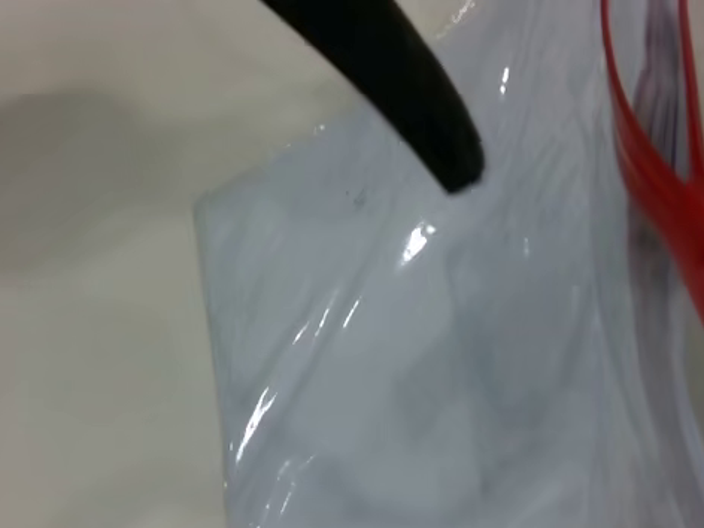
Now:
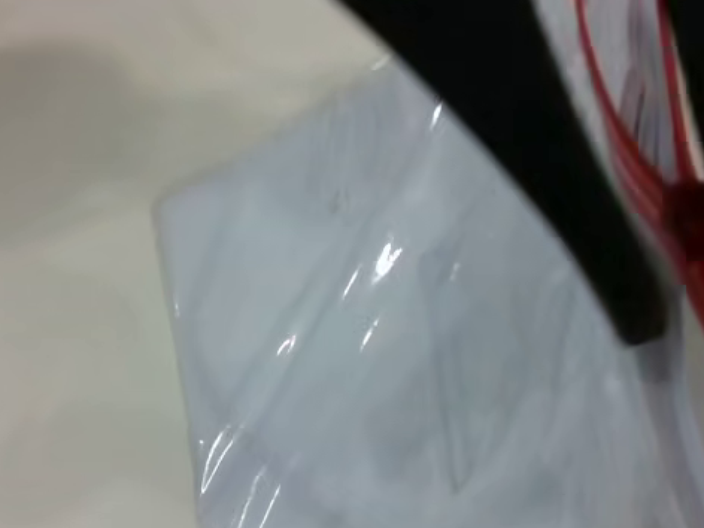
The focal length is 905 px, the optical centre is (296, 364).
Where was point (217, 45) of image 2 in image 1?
[237, 69]
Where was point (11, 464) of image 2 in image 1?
[56, 488]
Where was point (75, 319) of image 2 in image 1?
[112, 343]
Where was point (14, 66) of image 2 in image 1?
[47, 111]
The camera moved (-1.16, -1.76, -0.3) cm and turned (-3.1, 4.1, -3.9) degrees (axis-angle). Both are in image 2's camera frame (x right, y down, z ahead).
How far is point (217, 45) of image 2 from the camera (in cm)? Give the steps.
Same point in image 1: (237, 69)
Lens distortion: small
Corrected for the turn = (237, 69) rotated by (3.1, -4.1, 3.9) degrees = (192, 6)
Disparity in y = 6 - 45 = -39 px
Pixels from centre = 6 - 364 = -358 px
Depth = (focal length * move down - pixels from centre * move ahead) / disparity = (905 * (-1.76) - (-358) * (-0.3)) / (-39) = (-1592.8 - 107.4) / (-39) = -1700.2 / (-39) = 43.6 cm
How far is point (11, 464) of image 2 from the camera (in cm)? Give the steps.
Same point in image 1: (56, 488)
Lens distortion: small
Corrected for the turn = (56, 488) rotated by (3.1, -4.1, 3.9) degrees = (-20, 422)
Disparity in y = 422 - 464 = -42 px
Pixels from centre = 422 - 364 = 58 px
Depth = (focal length * move down - pixels from centre * move ahead) / disparity = (905 * (-1.76) - 58 * (-0.3)) / (-42) = (-1592.8 - (-17.4)) / (-42) = -1575.4 / (-42) = 37.5 cm
